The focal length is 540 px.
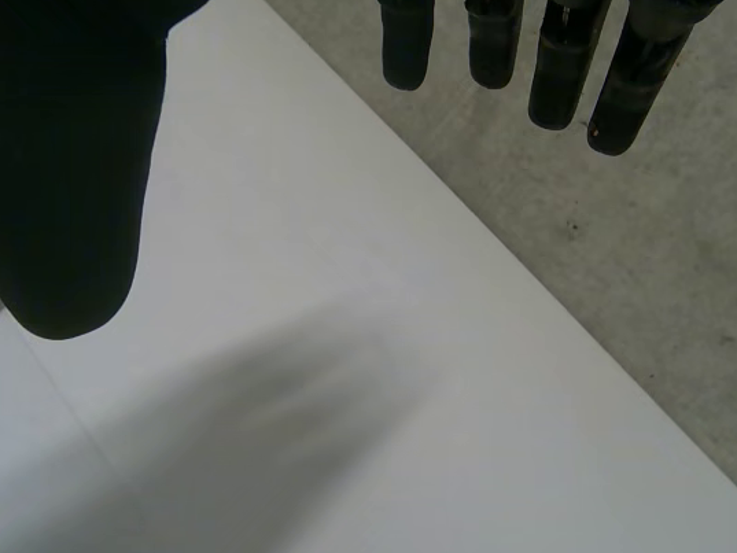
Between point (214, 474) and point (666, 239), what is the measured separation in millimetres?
534

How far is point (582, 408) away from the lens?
495 millimetres

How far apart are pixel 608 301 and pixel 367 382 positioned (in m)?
0.402

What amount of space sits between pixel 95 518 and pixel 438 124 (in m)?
0.597

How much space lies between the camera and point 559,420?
1.485 ft

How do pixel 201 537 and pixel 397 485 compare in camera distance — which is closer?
pixel 201 537

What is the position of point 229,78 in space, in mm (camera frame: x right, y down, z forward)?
(-138, -197, 542)

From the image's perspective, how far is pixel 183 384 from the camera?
0.265 m

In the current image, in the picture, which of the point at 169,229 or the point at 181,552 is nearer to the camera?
the point at 181,552

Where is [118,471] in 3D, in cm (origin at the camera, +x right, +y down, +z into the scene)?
(-10.1, 7.9, 22.2)

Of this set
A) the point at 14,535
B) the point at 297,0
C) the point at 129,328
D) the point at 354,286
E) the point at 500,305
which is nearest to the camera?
the point at 14,535

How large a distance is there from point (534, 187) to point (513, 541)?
0.432m

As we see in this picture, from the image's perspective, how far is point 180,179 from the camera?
37.5 cm

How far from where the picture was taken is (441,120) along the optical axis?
2.258 feet

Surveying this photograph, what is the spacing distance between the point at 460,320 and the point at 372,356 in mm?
131

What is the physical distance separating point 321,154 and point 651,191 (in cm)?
35.8

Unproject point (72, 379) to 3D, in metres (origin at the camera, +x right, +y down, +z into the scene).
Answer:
(-0.128, 0.044, 0.236)

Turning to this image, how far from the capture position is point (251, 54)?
0.621 metres

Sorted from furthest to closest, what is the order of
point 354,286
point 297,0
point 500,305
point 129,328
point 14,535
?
1. point 297,0
2. point 500,305
3. point 354,286
4. point 129,328
5. point 14,535

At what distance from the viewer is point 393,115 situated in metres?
0.722

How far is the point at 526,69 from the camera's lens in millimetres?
619

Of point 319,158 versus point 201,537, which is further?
point 319,158

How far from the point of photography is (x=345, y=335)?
359 mm
